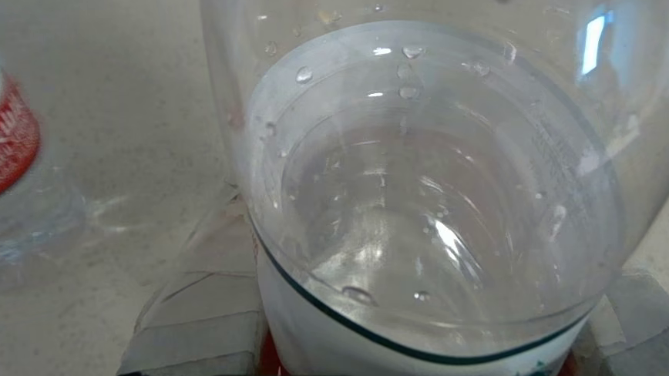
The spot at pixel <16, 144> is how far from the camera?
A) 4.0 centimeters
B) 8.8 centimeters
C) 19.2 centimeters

C) 19.2 centimeters

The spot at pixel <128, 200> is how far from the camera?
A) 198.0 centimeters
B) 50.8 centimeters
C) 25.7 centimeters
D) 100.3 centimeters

C) 25.7 centimeters

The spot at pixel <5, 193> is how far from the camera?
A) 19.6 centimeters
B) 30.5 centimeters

A) 19.6 centimeters

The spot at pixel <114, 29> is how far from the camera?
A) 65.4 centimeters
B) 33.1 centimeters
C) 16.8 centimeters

B) 33.1 centimeters

